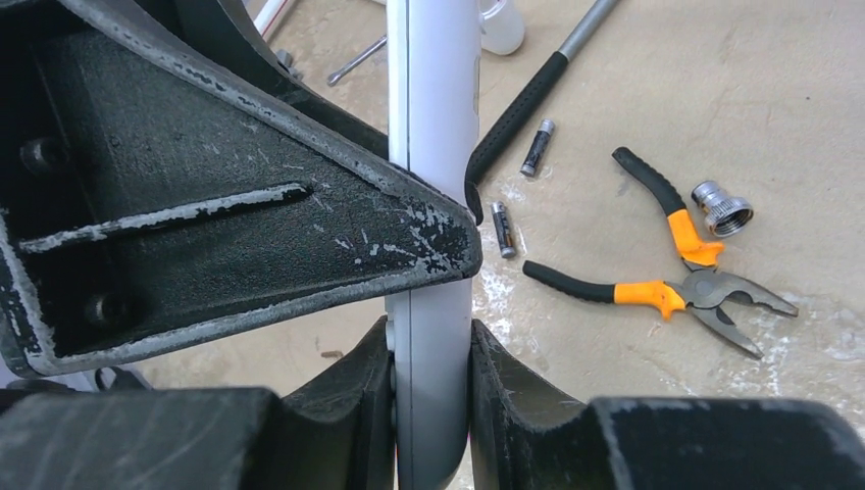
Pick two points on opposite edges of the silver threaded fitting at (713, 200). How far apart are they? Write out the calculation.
True size ≈ 3.3 cm
Endpoints: (698, 185), (741, 229)
Apparent size = √((741 − 698)² + (229 − 185)²) = 62 px
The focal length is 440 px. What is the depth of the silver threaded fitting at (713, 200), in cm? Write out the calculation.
Distance from the camera = focal length × true size / apparent size = 440 × 3.3 / 62 = 23.4 cm
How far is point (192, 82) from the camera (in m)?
0.079
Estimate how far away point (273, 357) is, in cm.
40.2
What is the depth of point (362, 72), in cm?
46.4
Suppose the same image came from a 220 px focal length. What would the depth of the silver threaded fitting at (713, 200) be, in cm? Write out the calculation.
Distance from the camera = focal length × true size / apparent size = 220 × 3.3 / 62 = 11.7 cm
